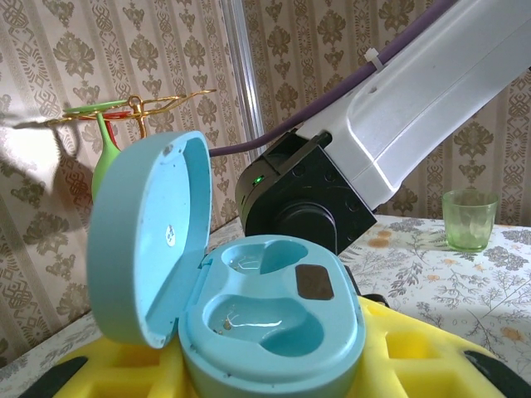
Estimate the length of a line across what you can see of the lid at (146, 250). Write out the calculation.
Real span ≈ 4.2 cm
Opposite edges: (133, 343), (163, 133)
Span in the image = √((163 - 133)² + (343 - 133)²) = 212 px
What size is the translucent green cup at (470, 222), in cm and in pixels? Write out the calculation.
Real span ≈ 11.3 cm
Opposite edges: (470, 189), (470, 251)
Span in the image = 251 - 189 = 62 px
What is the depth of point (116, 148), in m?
0.427
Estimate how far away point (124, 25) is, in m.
0.619
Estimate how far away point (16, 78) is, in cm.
48.7
